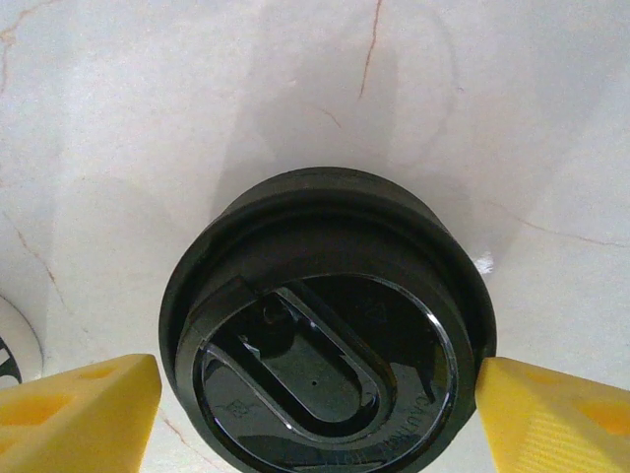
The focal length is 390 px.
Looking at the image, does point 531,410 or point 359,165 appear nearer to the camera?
point 531,410

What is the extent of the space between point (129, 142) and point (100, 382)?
2.84 inches

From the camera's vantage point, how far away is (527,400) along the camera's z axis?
0.241 ft

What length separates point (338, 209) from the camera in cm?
9.0

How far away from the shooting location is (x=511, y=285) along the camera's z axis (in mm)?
123

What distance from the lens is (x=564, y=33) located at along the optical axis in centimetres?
9.9

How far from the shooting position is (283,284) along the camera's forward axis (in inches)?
3.14

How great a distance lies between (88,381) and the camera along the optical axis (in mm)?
75

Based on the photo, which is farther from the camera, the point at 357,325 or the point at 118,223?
the point at 118,223

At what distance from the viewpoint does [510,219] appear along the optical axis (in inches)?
4.57

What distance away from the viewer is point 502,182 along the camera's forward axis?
0.369 feet

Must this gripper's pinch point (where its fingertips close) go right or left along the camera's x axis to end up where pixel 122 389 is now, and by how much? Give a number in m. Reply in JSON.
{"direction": "left", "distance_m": 0.040}

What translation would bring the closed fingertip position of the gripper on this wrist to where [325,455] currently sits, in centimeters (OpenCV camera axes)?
(0.2, 2.3, 0.5)

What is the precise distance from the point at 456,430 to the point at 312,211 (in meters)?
0.064

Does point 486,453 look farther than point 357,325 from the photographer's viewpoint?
Yes

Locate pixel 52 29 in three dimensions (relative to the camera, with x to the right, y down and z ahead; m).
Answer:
(-0.073, -0.058, 0.107)

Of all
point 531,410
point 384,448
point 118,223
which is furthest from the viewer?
point 118,223

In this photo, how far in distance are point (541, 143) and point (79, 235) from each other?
0.146 meters

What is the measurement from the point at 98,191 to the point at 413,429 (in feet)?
0.378

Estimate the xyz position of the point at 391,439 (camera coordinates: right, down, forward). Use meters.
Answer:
(0.020, 0.051, 0.096)

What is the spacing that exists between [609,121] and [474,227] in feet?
0.146

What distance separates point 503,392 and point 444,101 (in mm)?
75

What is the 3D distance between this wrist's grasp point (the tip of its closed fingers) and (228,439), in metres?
0.031

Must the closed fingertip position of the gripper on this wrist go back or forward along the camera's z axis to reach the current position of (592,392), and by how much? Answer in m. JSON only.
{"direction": "back", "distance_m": 0.021}

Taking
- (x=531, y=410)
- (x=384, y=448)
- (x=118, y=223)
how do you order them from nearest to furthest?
(x=531, y=410)
(x=384, y=448)
(x=118, y=223)

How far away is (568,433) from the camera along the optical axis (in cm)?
6.2

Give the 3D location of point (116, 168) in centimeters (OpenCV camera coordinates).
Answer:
(-6.1, -2.1, 12.0)
